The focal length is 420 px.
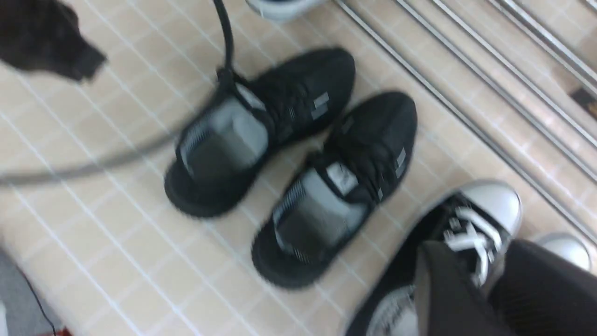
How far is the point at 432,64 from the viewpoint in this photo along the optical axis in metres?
0.560

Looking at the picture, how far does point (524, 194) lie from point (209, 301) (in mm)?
388

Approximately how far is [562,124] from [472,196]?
206 mm

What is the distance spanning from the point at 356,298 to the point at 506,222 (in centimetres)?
17.4

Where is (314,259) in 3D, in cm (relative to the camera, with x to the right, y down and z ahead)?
(0.7, 7.9, 40.2)

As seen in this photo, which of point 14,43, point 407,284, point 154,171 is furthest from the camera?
point 154,171

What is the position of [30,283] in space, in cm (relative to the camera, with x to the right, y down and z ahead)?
(-28.5, 11.0, 43.6)

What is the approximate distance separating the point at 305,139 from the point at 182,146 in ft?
0.500

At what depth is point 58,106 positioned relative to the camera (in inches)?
19.57

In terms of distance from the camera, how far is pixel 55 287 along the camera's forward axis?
0.437 metres

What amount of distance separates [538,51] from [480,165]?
200 millimetres

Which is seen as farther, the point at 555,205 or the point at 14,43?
the point at 555,205

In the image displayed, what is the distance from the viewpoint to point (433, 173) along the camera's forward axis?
0.514 m

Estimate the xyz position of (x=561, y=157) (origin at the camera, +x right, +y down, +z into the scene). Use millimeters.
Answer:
(320, -22, 535)

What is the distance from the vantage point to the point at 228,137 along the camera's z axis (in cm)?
40.2

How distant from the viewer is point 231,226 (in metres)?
0.474

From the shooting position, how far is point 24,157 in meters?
0.476

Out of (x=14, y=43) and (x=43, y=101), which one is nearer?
(x=14, y=43)

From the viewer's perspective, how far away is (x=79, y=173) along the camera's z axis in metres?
0.476

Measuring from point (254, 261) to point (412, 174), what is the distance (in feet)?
0.705

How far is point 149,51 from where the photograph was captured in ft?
1.736

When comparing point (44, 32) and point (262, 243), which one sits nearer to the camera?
point (44, 32)

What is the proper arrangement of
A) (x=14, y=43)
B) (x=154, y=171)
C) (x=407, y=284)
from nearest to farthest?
1. (x=14, y=43)
2. (x=407, y=284)
3. (x=154, y=171)
